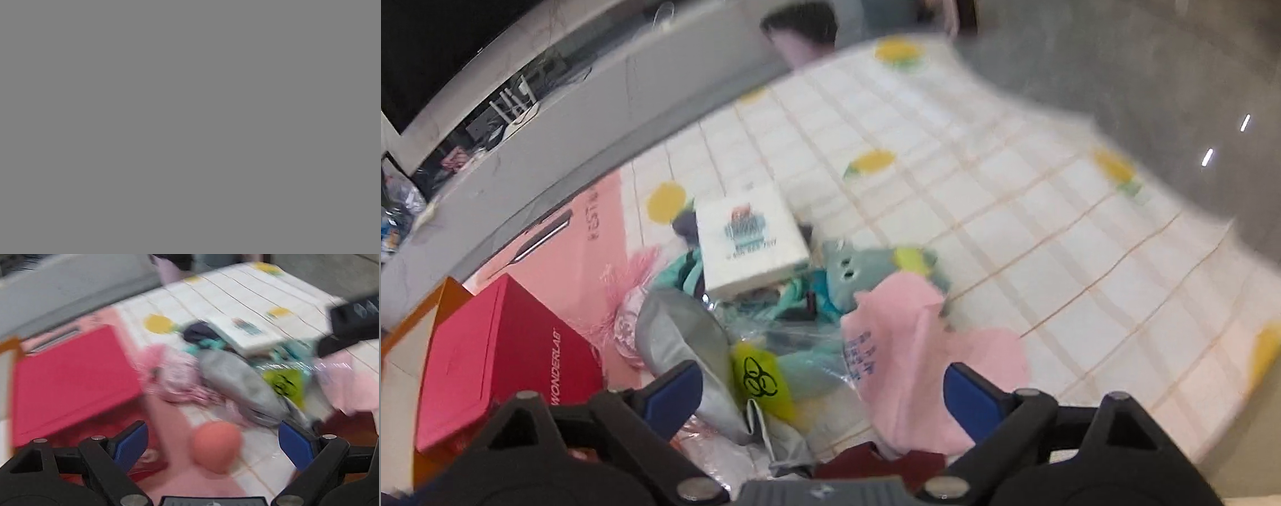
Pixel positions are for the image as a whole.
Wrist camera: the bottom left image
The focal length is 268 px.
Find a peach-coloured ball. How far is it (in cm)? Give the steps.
Pixel: (217, 451)
Edges: (190, 439), (241, 453)
Size in the image = sqrt((241 - 190)**2 + (453 - 439)**2) = 53 px
Physical size ~ 5.0 cm
Depth = focal length * physical size / size in the image = 268 * 5.0 / 53 = 25.3 cm
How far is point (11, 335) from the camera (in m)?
1.261
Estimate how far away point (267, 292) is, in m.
0.518
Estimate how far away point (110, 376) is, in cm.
19.5
